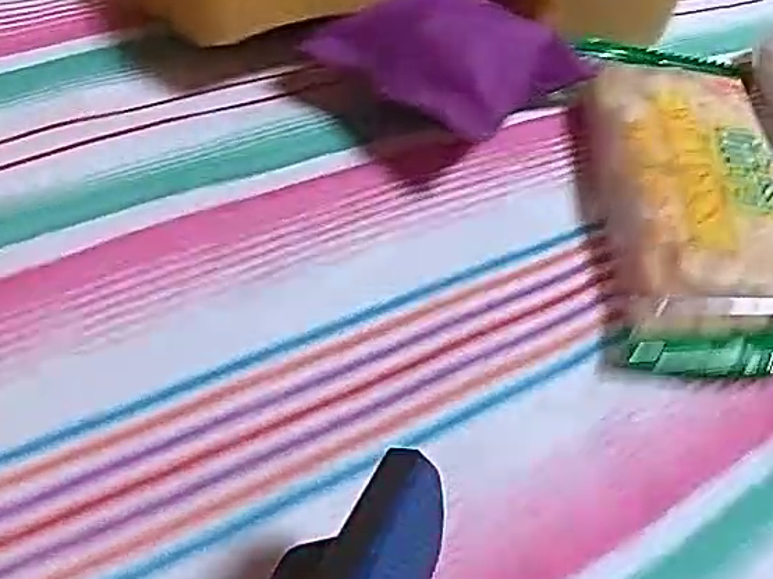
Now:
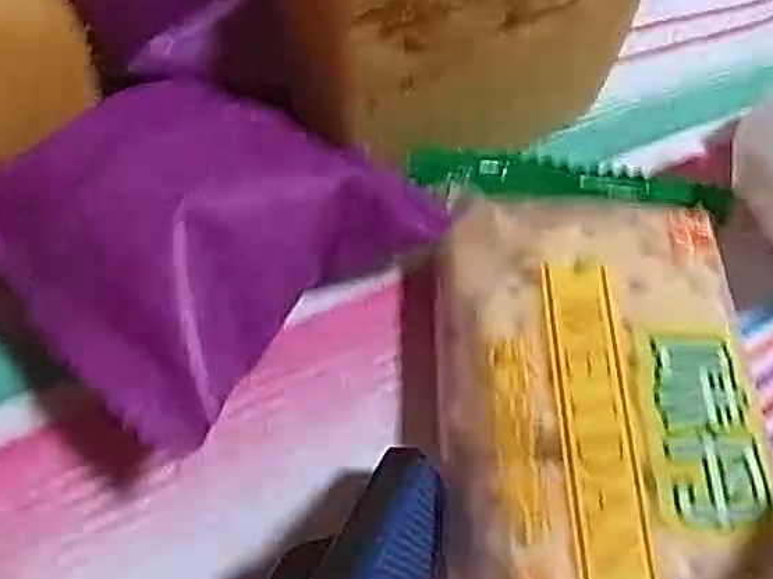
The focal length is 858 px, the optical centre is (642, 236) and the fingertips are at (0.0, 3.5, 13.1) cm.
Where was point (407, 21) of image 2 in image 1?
out of view
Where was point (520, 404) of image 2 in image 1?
[648, 148]
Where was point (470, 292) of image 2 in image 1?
[612, 104]
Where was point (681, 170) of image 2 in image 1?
[718, 72]
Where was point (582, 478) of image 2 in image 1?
[686, 182]
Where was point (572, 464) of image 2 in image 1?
[680, 176]
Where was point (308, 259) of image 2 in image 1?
[529, 79]
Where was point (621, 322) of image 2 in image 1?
[698, 119]
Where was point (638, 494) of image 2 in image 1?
[718, 191]
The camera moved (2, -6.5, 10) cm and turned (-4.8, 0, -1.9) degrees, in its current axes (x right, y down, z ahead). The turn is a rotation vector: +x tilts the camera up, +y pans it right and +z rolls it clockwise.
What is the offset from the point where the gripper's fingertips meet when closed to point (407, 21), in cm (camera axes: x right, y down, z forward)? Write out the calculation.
Match in image 1: out of view, so can't triangulate
Depth: about 12.1 cm
Right of the camera: about -3.5 cm
Down from the camera: about -3.2 cm
Offset = (right, down, depth) - fingertips = (-3.5, -3.2, 12.1) - (0.0, 3.5, 13.1) = (-3.5, -6.7, -1.0) cm
If I closed now, would that point be between the fingertips? no
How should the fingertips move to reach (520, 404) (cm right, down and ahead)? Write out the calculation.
Match in image 1: (648, 148)
Lens distortion: small
Without the rotation = (648, 148) rotated by (4.8, 0, 1.9) degrees = (652, 75)
Shift in y = 75 - 404 = -329 px
Pixels from centre = 75 - 236 = -161 px
Depth = (focal length * move down - pixels from centre * move ahead) / shift = (858 * (-6.5) - (-161) * 10) / (-329) = (-5577 - (-1610)) / (-329) = -3967 / (-329) = 12.1 cm
Right of the camera = (x - centre x) * depth / focal length = (520 - 642) * 12.1 / 858 = -1.7 cm
Down from the camera = (y - centre y) * depth / focal length = (404 - 236) * 12.1 / 858 = 2.4 cm
Offset = (right, down, depth) - fingertips = (-1.7, 2.4, 12.1) - (0.0, 3.5, 13.1) = (-1.7, -1.1, -1.0) cm
If I closed now, would that point be between the fingertips? maybe
